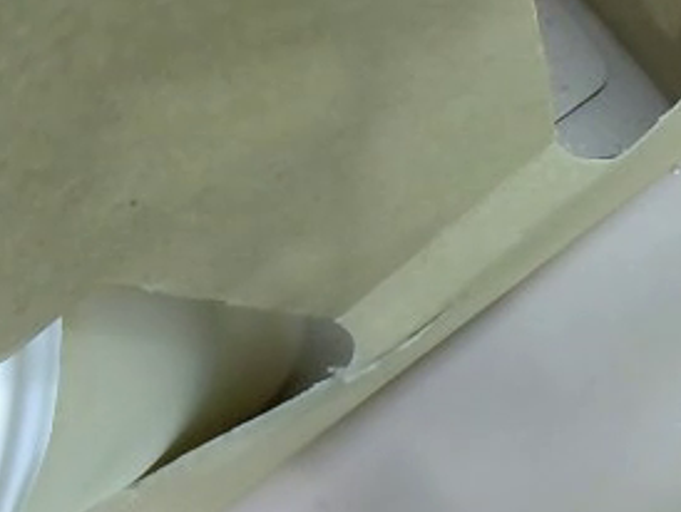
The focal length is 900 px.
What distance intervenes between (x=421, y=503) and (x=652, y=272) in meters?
0.088

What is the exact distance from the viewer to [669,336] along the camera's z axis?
0.223 meters

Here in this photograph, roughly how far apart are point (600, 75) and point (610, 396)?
0.288 ft

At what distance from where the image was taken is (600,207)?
20.6cm

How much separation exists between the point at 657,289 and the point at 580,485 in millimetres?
56

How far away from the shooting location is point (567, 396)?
229 millimetres

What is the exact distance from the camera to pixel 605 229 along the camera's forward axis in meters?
0.232

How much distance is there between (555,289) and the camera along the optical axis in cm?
23.4

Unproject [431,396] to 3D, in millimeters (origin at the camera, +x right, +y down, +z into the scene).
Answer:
(24, 38, 239)

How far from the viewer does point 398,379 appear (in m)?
0.242

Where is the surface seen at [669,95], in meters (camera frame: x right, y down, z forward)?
(0.087, -0.044, 0.228)

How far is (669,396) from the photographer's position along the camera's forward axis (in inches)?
8.69

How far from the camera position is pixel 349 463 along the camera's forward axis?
0.244 m

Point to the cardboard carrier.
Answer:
(443, 254)
